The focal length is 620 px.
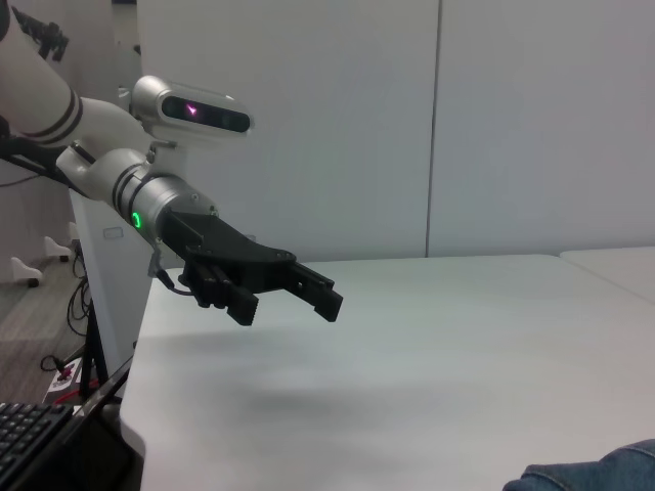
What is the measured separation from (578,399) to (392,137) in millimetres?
469

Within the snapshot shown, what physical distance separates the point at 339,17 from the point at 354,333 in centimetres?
42.4

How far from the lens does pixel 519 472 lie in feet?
1.42

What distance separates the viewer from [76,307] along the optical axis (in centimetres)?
245.2

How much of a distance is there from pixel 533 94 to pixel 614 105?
123 millimetres

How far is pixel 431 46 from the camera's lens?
842mm

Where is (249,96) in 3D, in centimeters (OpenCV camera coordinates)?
(-11.5, -20.3, 84.0)

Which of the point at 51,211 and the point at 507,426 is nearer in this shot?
the point at 507,426

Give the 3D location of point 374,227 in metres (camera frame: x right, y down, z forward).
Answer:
(0.060, -0.029, 0.929)

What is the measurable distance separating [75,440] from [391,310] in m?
0.39

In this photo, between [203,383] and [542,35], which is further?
[542,35]

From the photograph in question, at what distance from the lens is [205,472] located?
428 millimetres

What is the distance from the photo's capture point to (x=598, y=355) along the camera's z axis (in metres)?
0.61

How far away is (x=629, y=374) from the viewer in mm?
575

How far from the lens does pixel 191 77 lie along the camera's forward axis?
82.3 centimetres

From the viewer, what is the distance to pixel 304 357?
0.61 m

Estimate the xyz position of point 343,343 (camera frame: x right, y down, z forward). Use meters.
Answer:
(0.009, 0.100, 0.640)

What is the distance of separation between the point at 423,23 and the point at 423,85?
80mm

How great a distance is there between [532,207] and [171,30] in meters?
0.57

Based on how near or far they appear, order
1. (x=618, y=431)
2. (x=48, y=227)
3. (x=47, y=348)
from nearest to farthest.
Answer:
1. (x=618, y=431)
2. (x=47, y=348)
3. (x=48, y=227)

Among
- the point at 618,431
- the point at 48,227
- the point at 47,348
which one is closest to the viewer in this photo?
the point at 618,431

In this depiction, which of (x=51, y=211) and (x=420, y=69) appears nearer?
(x=420, y=69)

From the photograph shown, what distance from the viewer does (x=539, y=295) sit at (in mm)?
780
